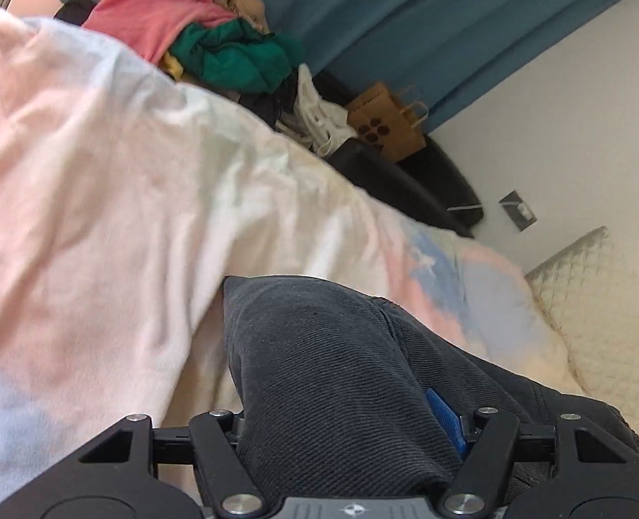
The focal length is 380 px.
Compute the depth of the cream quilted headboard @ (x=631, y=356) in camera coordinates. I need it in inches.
32.7 in
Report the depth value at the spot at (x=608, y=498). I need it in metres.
0.045 m
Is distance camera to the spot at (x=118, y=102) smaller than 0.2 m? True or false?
False
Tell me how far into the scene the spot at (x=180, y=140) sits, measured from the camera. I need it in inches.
15.3 in
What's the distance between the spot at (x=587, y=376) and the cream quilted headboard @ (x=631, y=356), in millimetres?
157 mm
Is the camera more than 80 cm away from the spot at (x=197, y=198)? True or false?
False
